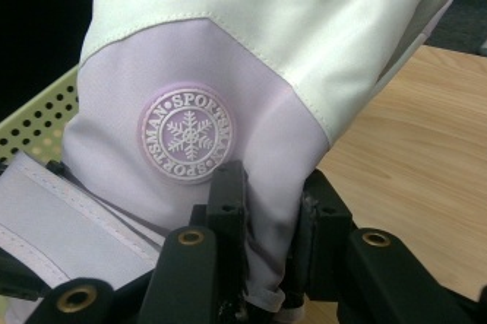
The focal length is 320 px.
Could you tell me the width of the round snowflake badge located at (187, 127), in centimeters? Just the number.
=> 2.6
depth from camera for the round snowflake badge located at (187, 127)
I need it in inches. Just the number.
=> 3.5
